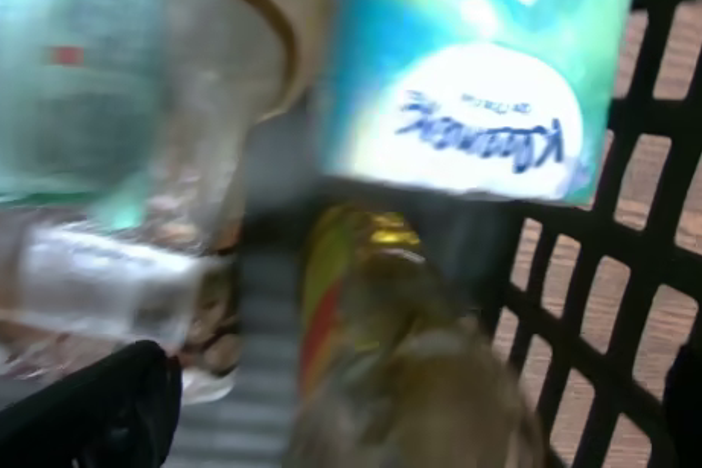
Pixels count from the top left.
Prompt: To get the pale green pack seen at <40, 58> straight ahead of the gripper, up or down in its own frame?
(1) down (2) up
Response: 2

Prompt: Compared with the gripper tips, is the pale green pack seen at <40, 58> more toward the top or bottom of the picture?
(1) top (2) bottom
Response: 1

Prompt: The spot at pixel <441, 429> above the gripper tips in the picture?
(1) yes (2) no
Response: 2

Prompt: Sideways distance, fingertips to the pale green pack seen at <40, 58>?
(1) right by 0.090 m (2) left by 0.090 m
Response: 2

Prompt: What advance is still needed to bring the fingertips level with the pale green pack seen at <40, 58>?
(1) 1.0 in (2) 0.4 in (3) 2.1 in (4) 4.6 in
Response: 3

